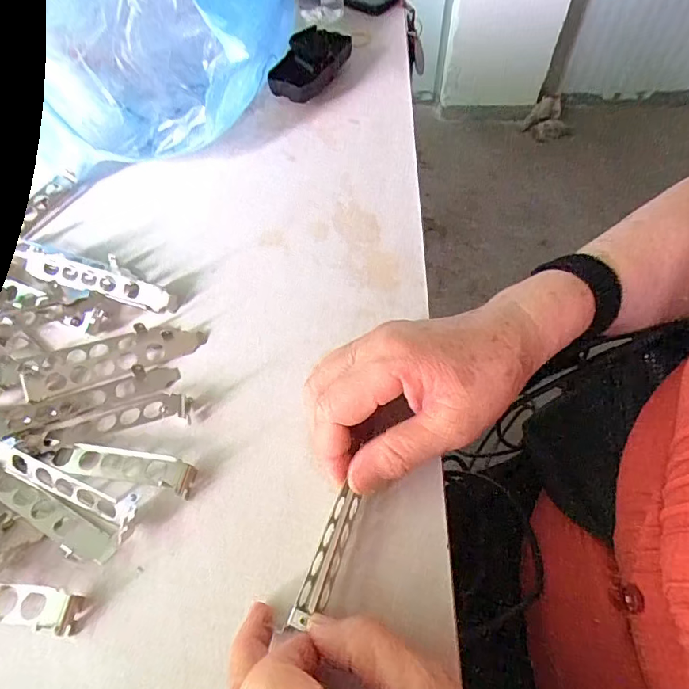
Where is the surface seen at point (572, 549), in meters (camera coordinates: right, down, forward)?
(0.153, 0.137, 0.319)

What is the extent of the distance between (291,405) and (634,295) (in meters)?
0.227

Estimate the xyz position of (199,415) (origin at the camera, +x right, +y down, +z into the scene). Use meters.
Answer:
(-0.096, 0.047, 0.318)

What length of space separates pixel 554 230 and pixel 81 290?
1.326 meters

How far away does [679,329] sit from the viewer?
0.320 m

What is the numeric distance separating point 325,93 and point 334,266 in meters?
0.229

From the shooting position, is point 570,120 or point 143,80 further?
point 570,120

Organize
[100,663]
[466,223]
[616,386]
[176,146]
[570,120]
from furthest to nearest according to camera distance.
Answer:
[570,120] > [466,223] > [176,146] > [616,386] > [100,663]

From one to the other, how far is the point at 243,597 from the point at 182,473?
7.9 centimetres

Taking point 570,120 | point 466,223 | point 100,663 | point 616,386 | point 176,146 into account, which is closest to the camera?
point 100,663

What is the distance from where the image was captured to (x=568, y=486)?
0.341 metres

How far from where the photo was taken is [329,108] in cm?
49.1

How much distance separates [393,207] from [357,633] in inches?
12.62

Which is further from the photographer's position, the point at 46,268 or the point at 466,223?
the point at 466,223

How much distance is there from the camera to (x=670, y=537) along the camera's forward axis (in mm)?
205

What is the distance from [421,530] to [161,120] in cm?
42.4

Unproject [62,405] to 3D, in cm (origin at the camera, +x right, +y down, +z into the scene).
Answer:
(-18.7, 4.0, 31.6)

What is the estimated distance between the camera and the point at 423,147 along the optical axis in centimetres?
145.7

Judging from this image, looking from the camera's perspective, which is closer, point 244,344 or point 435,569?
point 435,569

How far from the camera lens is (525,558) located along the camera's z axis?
33.3cm

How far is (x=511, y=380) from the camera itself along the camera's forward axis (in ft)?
0.835

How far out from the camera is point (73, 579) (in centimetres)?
26.7

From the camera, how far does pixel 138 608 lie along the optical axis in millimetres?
261
